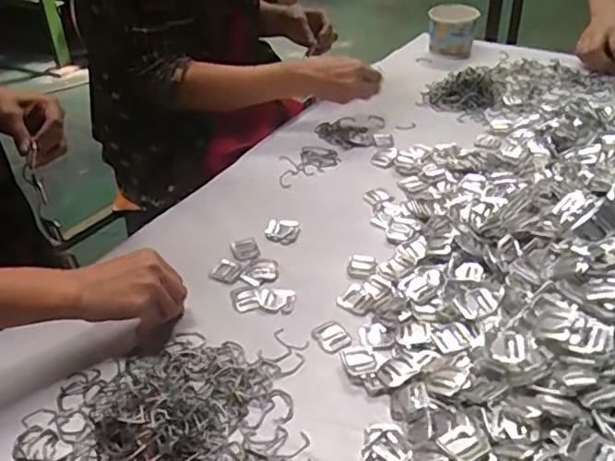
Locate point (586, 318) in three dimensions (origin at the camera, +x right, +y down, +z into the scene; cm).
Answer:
(24.0, 7.6, 54.1)

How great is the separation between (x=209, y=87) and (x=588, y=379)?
2.335 ft

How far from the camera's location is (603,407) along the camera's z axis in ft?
1.565

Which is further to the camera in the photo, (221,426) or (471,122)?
(471,122)

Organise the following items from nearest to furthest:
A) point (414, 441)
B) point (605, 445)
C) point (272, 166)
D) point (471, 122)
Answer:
1. point (605, 445)
2. point (414, 441)
3. point (272, 166)
4. point (471, 122)

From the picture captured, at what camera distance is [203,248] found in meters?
0.733

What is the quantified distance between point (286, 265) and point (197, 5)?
58.3 cm

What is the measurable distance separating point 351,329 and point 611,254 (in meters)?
0.250

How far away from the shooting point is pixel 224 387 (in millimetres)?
556

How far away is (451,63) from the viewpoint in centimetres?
127.1

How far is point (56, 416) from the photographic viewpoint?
1.773ft

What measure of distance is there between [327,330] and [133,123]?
641 mm

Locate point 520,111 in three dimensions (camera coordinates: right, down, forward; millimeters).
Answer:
(355, -199, 1044)

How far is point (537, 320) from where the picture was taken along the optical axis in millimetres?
548

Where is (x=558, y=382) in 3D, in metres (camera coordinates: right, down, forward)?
(0.198, 0.120, 0.496)

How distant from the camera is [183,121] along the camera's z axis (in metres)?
1.040

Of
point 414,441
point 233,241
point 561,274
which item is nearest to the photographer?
point 414,441

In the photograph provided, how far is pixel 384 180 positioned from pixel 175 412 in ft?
1.561

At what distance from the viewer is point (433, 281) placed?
658 millimetres

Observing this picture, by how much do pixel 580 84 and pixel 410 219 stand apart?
564 mm

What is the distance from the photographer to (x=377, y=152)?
93.4cm

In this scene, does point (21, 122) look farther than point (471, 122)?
No

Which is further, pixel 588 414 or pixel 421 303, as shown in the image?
pixel 421 303
